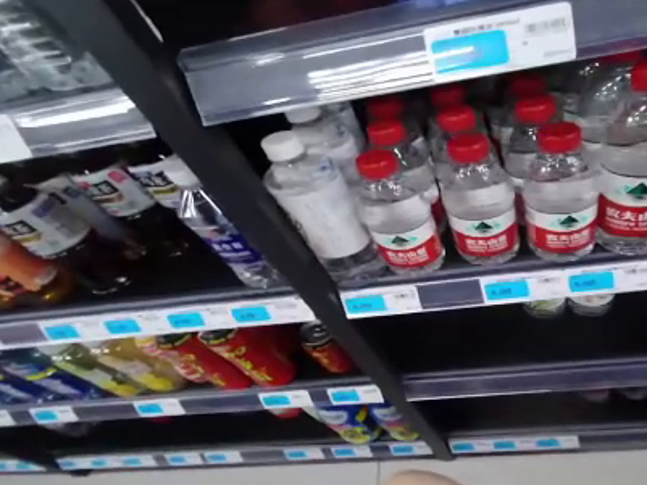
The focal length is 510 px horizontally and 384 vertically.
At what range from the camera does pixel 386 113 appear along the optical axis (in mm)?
494

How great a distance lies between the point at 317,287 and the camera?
0.503 metres

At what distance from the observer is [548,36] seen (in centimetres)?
26.8

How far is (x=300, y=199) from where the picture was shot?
424mm

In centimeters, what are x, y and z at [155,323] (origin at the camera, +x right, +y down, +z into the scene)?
(-18.3, 12.1, 60.1)

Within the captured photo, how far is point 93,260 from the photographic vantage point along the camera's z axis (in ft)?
1.977

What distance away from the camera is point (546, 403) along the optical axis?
36.29 inches

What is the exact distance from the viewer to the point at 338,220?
1.434 feet

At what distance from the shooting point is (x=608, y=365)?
75.5 centimetres

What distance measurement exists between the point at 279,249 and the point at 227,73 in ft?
0.629

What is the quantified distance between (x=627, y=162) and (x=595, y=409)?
74.6 centimetres

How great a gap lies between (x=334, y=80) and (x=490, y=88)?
32.3cm

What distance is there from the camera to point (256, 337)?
0.744 m

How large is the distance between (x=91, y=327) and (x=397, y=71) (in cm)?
51.9

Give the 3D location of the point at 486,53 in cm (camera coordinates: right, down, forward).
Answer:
(9.2, -14.0, 28.0)

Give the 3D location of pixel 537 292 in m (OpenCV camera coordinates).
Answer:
(0.207, 0.064, 0.472)
